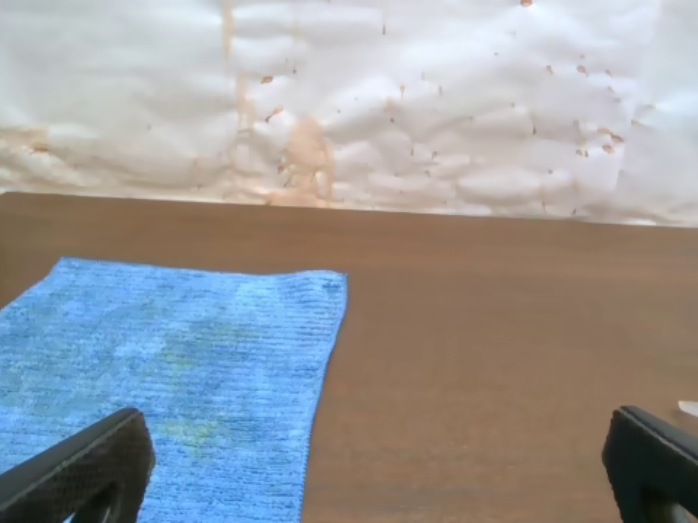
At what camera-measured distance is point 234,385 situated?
0.34 meters

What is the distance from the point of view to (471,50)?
527mm

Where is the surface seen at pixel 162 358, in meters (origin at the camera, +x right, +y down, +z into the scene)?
(-0.141, 0.073, 0.361)

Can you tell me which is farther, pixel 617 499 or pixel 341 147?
pixel 341 147

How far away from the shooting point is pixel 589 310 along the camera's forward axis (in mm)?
427

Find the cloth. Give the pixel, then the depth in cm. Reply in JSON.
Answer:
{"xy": [144, 363], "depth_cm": 35.4}

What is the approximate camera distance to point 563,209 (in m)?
0.60

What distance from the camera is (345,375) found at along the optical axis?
0.35 metres

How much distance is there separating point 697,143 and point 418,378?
0.47 metres

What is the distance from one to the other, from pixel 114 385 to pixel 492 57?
1.626ft

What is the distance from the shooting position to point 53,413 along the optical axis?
0.31 m

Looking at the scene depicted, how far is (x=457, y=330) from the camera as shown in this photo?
39.9cm

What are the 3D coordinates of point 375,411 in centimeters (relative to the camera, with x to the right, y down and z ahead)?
(1.9, 10.3, 32.1)

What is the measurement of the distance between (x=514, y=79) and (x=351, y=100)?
0.624ft

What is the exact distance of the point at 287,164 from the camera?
0.60 meters

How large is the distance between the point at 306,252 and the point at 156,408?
0.24 meters

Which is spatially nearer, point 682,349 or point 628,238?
point 682,349

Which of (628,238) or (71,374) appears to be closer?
(71,374)
